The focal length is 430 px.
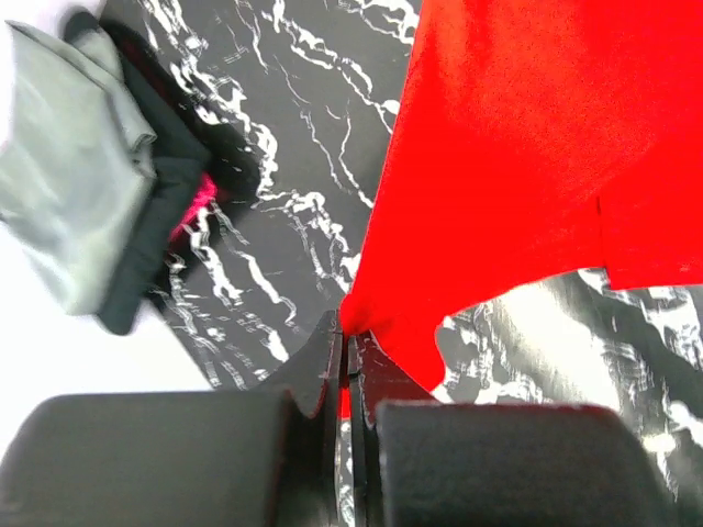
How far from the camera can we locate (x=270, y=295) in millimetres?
409

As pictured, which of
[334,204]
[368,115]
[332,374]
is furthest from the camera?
[334,204]

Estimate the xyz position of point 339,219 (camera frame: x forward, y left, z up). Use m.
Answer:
(0.362, 0.011, 0.041)

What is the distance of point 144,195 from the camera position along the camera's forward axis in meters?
0.36

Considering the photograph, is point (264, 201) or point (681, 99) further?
point (264, 201)

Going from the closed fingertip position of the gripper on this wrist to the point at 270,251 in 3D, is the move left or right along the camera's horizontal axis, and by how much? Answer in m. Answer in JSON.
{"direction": "left", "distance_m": 0.075}

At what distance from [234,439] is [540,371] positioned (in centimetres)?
31.8

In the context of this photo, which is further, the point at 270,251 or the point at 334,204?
the point at 270,251

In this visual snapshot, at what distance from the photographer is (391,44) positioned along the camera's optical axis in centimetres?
31.9

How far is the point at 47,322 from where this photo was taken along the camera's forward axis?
46.0 cm

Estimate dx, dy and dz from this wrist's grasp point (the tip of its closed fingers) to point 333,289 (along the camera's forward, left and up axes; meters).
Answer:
(0.227, 0.015, 0.000)

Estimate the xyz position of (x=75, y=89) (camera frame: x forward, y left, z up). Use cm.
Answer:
(37.7, 24.8, 15.9)

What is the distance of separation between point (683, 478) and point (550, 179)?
0.22 metres

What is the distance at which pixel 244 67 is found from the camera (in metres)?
0.38

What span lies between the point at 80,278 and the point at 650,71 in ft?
1.55

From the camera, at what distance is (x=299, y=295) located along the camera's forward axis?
394 millimetres

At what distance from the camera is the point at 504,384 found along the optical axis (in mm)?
321

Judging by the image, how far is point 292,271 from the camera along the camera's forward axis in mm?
393

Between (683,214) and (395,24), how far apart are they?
0.23m

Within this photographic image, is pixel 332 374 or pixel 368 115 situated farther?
pixel 368 115

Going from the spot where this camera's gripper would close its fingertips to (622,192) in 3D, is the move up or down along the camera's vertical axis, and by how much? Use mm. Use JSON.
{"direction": "up", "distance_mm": 63}

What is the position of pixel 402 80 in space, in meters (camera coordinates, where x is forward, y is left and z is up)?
(0.320, -0.037, 0.140)

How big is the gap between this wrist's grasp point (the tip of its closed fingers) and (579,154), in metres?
0.19

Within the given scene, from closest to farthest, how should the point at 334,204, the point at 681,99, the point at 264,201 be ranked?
the point at 681,99
the point at 334,204
the point at 264,201

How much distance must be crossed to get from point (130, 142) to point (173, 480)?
38.8 cm

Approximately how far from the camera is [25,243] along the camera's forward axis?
1.447 ft

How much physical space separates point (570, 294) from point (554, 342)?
0.118 feet
